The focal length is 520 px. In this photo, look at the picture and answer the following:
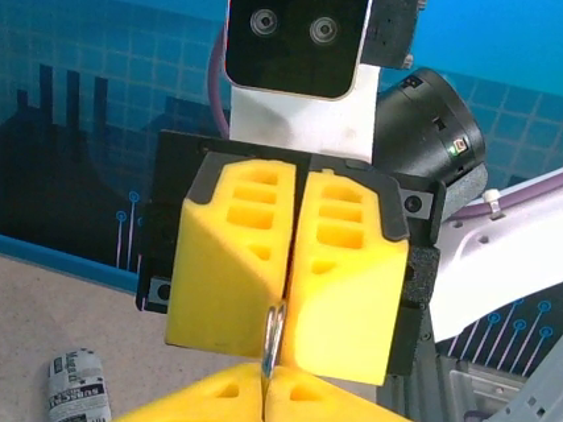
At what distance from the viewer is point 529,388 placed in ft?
1.402

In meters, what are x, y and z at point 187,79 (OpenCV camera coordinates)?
(-0.126, -0.177, 0.684)

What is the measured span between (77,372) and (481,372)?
559mm

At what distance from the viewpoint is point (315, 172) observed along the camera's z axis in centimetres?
15.2

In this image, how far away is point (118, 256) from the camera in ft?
2.709

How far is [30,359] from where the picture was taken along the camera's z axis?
61.6 centimetres

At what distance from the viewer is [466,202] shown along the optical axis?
0.270 meters

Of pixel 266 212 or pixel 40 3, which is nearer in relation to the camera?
pixel 266 212

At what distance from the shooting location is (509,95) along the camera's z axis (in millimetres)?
621

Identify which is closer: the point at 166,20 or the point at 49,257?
the point at 166,20

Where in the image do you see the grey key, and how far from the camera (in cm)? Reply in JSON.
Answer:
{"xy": [273, 334], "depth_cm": 9.2}

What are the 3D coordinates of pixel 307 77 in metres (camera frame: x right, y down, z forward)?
(0.008, -0.042, 0.160)

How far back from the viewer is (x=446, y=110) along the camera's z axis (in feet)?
0.793

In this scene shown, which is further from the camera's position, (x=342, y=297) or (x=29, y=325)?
(x=29, y=325)

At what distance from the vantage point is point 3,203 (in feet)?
2.708

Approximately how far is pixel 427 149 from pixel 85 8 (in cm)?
59.3

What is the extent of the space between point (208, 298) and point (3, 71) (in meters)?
0.765

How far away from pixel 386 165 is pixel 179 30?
1.665 feet
